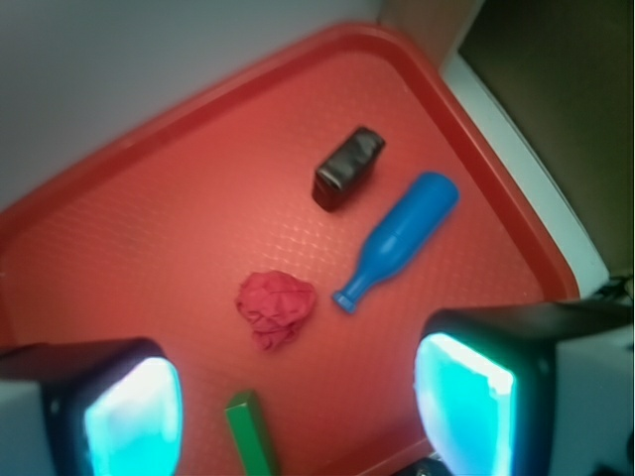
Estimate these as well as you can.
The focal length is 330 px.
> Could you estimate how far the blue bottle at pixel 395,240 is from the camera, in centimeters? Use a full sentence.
Looking through the camera, the blue bottle at pixel 395,240 is about 21.0 centimeters away.
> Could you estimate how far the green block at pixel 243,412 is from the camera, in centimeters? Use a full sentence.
Looking through the camera, the green block at pixel 243,412 is about 20.0 centimeters away.
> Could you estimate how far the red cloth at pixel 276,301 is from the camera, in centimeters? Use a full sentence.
Looking through the camera, the red cloth at pixel 276,301 is about 19.2 centimeters away.
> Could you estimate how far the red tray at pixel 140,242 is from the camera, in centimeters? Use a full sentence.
Looking through the camera, the red tray at pixel 140,242 is about 24.5 centimeters away.
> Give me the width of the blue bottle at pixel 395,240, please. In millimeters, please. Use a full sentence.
Side to side, the width of the blue bottle at pixel 395,240 is about 31 millimeters.
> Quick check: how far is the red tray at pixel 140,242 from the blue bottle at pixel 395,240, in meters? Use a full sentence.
The real-world distance between the red tray at pixel 140,242 and the blue bottle at pixel 395,240 is approximately 0.186 meters.
